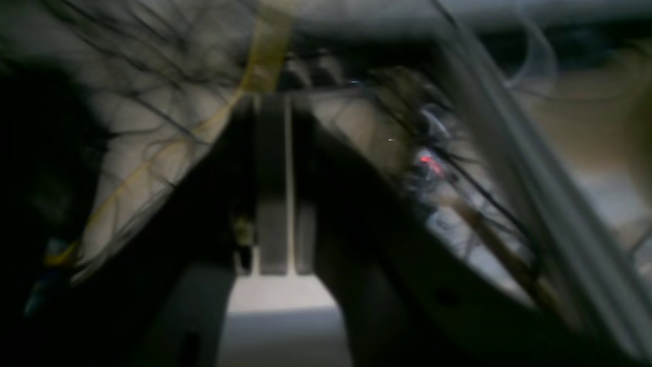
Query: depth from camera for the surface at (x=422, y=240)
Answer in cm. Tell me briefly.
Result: Somewhere near 7.3 cm.
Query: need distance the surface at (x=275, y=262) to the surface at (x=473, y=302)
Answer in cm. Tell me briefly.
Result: Estimated: 4.5 cm.
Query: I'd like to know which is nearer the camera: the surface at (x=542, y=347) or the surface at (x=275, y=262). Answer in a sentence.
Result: The surface at (x=542, y=347) is in front.
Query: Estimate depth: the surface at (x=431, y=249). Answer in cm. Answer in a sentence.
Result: It's 7.1 cm away.
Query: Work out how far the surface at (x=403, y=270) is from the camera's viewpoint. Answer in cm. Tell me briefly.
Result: About 6.6 cm.
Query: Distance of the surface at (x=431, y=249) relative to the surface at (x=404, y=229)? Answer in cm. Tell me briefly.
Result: Around 0.6 cm, point to point.
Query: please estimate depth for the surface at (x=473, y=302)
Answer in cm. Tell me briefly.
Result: Roughly 6.2 cm.
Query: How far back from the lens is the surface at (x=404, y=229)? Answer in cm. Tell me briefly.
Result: About 7.4 cm.
